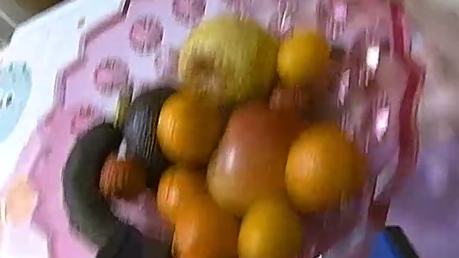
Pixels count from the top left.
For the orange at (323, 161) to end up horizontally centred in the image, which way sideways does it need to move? Left.
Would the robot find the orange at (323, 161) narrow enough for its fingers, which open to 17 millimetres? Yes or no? No.
